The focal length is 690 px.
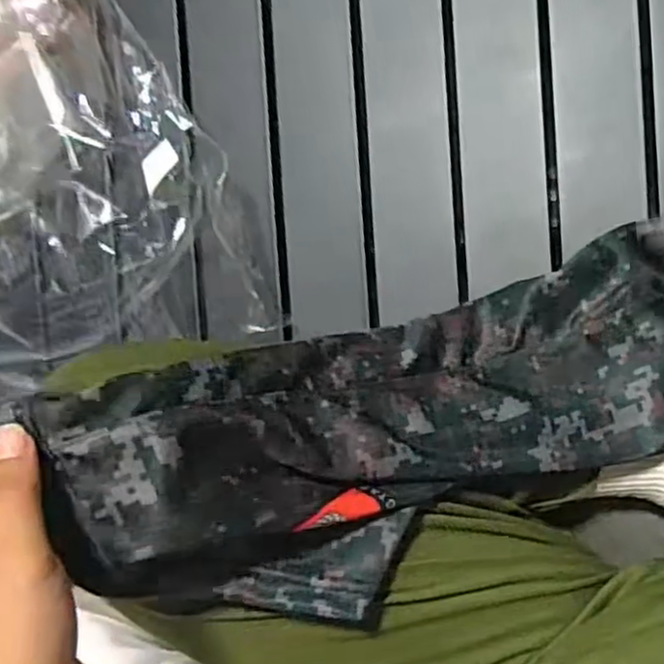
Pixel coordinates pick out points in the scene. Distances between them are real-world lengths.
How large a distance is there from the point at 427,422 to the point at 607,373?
12.1cm

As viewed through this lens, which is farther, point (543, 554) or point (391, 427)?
point (543, 554)

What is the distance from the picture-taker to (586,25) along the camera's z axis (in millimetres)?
416

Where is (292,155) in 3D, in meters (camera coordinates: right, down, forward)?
(-0.021, -0.110, 0.474)

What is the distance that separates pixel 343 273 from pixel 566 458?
18.3 centimetres

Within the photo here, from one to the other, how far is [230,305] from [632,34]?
0.987 ft

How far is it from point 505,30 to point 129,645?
0.446 m

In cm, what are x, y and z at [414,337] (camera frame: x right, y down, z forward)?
(4.8, 0.4, 39.9)

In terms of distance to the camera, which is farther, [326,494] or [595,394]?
[595,394]

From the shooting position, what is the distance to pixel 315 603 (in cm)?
33.3

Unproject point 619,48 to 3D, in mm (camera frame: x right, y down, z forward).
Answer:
(172, -168, 411)

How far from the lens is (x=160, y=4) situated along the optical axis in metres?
0.499

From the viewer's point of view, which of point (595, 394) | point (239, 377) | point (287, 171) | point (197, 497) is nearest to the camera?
point (197, 497)

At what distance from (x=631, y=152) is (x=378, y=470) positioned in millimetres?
245

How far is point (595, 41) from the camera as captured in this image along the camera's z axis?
0.414 meters

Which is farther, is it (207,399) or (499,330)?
(499,330)

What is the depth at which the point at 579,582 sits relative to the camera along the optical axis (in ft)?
1.312

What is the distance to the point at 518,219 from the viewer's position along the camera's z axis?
422mm

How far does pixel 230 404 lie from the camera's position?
33.0 cm

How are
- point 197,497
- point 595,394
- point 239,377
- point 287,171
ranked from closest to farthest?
1. point 197,497
2. point 239,377
3. point 595,394
4. point 287,171

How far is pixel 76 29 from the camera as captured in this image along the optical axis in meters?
0.500

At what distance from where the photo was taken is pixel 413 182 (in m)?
0.442

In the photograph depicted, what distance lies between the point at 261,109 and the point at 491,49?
15.2 centimetres
